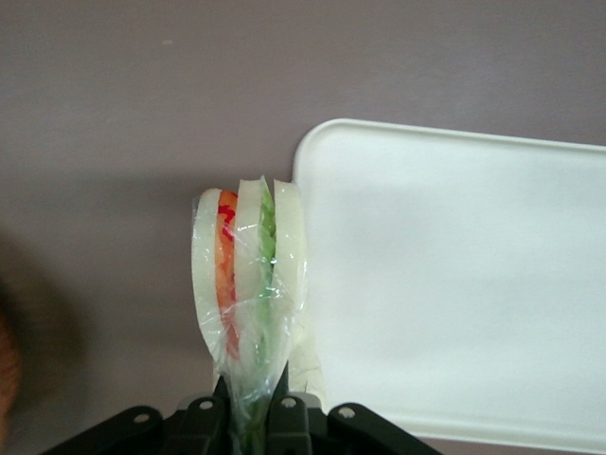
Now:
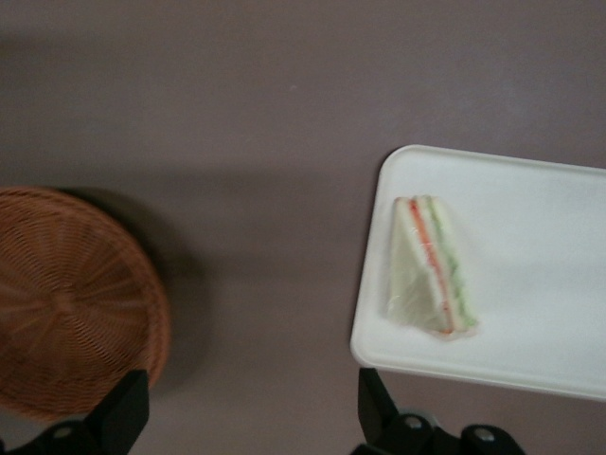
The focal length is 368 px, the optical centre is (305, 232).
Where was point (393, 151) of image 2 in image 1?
[313, 127]
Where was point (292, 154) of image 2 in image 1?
[174, 138]
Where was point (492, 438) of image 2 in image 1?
on the gripper
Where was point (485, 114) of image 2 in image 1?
[438, 73]
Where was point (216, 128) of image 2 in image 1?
[66, 104]
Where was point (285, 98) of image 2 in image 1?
[158, 58]
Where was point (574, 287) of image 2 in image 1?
[570, 309]
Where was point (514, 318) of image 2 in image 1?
[492, 352]
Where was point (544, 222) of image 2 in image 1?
[527, 221]
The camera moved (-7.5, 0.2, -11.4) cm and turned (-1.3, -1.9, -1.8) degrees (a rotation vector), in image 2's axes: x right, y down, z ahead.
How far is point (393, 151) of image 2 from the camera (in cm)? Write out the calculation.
Same point in image 1: (313, 127)
Lens distortion: small
Corrected for the turn = (313, 127) rotated by (1.3, 1.9, 1.8) degrees = (329, 118)
Parallax in x = 329 - 393 = -64 px
Pixels from centre = 329 - 305 = 24 px
Depth = (focal length * move right - pixels from centre * move ahead) / parallax = (368 * (-7.5) - 24 * (-11.4)) / (-64) = (-2760 - (-273.6)) / (-64) = -2486.4 / (-64) = 38.9 cm
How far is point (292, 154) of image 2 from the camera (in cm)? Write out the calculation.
Same point in image 1: (174, 138)
Lens distortion: small
Corrected for the turn = (174, 138) rotated by (1.3, 1.9, 1.8) degrees = (190, 126)
Parallax in x = 190 - 292 = -102 px
Pixels from centre = 190 - 305 = -115 px
Depth = (focal length * move right - pixels from centre * move ahead) / parallax = (368 * (-7.5) - (-115) * (-11.4)) / (-102) = (-2760 - 1311) / (-102) = -4071 / (-102) = 39.9 cm
